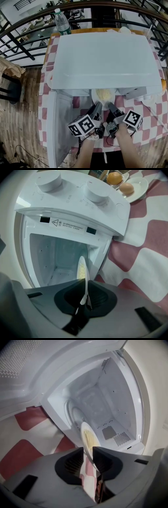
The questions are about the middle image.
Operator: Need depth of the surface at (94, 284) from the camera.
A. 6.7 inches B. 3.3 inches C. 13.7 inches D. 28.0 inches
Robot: B
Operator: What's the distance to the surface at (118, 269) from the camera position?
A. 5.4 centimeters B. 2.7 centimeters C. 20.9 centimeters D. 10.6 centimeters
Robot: D
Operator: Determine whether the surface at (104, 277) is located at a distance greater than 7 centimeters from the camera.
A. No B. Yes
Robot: B
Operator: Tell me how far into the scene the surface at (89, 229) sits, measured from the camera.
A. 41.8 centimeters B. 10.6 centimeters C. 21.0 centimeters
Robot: B
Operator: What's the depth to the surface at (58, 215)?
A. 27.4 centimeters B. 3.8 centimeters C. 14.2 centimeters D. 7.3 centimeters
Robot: D
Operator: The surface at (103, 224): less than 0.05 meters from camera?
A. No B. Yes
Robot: A
